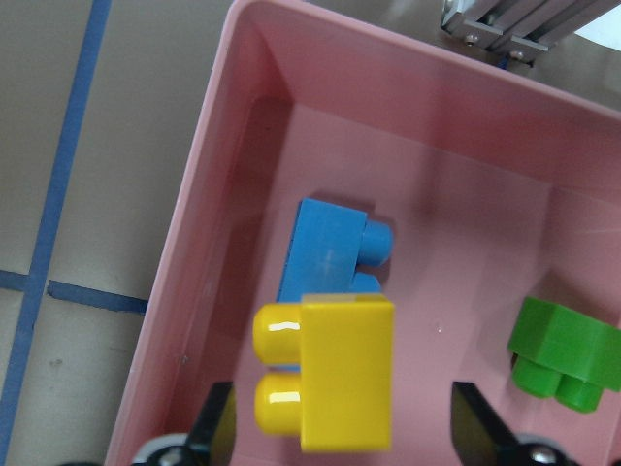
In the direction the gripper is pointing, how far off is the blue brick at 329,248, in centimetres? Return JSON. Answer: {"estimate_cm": 9.6}
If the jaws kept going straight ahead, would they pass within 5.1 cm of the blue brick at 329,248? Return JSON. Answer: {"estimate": true}
